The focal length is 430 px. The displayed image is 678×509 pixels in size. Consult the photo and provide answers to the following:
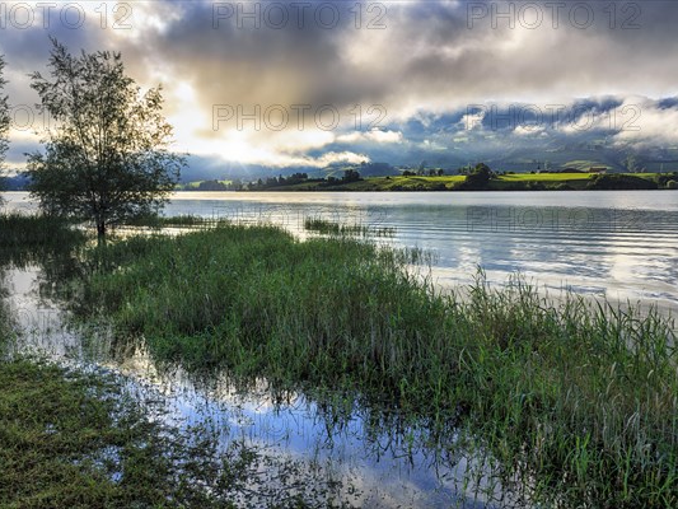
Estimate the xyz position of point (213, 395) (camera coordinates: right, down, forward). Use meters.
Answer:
(-2.39, 2.67, 8.24)

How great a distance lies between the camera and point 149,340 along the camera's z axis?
11.0m

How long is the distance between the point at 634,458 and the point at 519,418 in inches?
59.2

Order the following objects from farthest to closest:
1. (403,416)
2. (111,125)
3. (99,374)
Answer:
(111,125)
(99,374)
(403,416)

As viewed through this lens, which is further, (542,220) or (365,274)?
(542,220)

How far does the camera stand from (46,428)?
21.4 ft

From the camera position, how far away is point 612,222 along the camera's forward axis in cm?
4858

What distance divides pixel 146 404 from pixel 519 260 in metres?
22.6

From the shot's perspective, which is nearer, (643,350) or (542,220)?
(643,350)

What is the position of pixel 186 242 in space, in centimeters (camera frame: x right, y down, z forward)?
(-870, -69, 2471)

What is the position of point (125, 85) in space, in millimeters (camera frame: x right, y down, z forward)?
(-15737, -12402, 31928)

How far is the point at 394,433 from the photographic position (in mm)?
6984

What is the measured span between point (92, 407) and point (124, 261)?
1685 centimetres

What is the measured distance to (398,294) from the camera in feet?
37.4

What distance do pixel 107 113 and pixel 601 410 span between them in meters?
35.4

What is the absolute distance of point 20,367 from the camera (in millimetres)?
8876

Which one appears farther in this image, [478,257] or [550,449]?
[478,257]

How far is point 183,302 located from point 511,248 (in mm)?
24422

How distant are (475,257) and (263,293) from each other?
1761 cm

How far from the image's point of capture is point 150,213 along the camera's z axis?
33.9 m

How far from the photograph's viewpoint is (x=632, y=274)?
2130cm

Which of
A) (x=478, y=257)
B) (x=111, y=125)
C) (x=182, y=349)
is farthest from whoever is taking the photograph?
(x=111, y=125)

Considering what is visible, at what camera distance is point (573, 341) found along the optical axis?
357 inches
